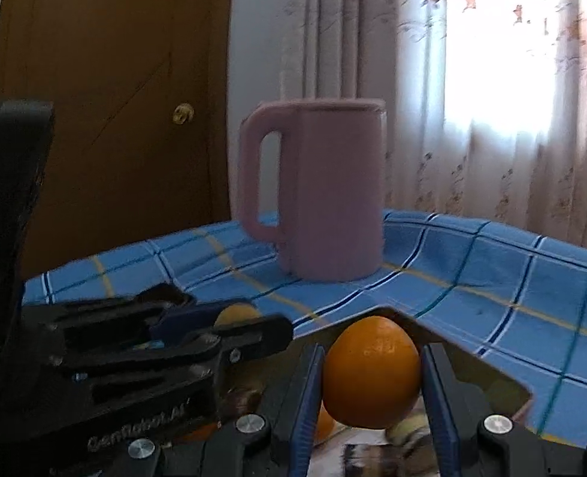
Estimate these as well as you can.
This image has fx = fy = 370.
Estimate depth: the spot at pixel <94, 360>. 11.0 cm.
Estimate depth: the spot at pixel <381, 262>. 46.9 cm.
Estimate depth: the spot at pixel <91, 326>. 14.9 cm.
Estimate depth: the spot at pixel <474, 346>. 29.4 cm.
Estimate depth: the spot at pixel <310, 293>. 41.0 cm.
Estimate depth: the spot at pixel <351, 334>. 11.7 cm.
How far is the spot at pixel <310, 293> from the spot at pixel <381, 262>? 11.6 cm.
